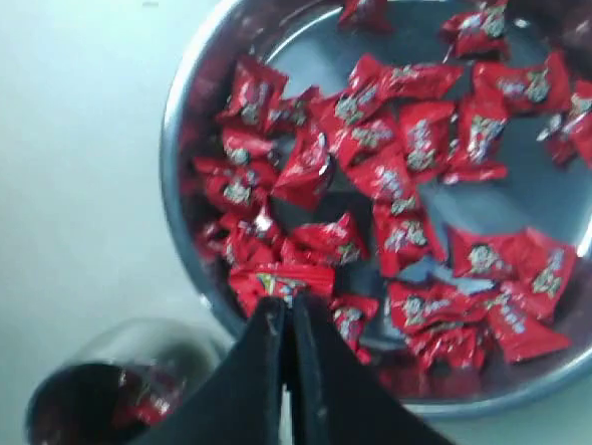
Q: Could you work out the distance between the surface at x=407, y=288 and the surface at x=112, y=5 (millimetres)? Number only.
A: 219
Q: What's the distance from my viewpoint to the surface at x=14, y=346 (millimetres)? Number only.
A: 287
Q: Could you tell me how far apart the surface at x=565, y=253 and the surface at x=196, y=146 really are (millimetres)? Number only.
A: 180
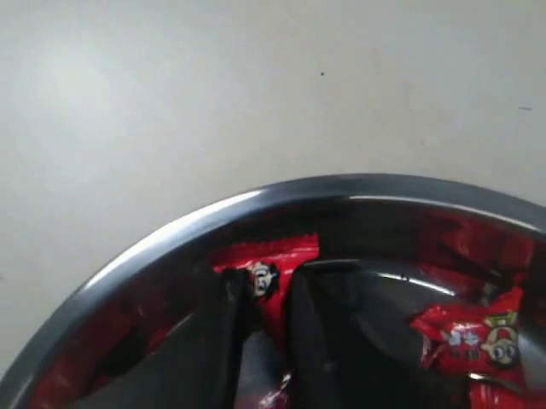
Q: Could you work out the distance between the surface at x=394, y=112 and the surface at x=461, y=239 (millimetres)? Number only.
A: 59
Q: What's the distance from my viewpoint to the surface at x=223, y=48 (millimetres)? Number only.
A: 175
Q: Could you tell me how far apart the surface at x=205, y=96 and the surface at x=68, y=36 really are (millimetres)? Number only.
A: 68
